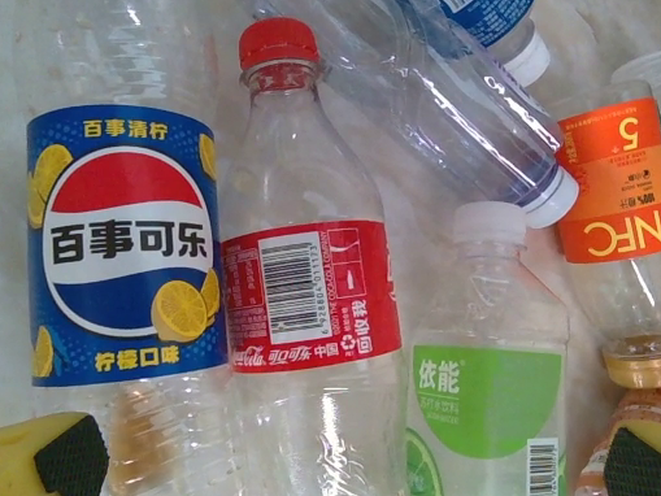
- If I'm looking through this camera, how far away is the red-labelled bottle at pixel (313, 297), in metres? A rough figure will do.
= 0.16
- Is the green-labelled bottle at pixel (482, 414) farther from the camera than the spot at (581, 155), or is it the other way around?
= spot at (581, 155)
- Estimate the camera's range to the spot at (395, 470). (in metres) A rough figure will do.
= 0.17
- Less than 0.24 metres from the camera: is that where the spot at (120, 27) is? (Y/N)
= Y.
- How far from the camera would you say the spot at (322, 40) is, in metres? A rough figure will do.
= 0.22
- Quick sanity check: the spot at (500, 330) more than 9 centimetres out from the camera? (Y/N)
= Y.
